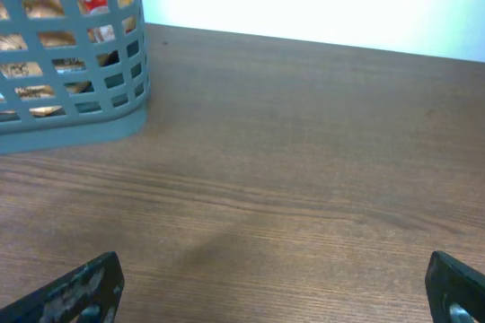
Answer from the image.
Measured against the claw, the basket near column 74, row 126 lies left.
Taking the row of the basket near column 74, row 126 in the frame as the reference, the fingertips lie below it.
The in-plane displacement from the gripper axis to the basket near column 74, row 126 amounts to 21 centimetres to the left and 2 centimetres down.
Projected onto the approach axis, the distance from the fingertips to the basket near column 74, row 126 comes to 21 centimetres.
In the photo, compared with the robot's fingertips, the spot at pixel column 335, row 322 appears lower.
